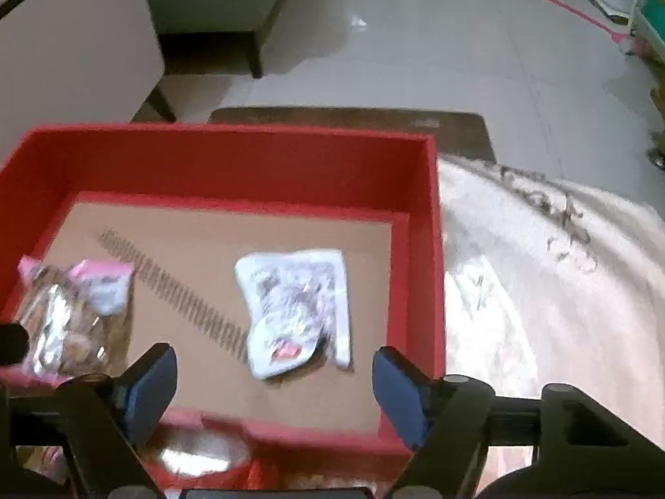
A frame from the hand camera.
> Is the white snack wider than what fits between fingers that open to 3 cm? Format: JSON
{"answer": true}
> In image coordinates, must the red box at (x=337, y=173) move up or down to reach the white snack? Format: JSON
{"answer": "down"}
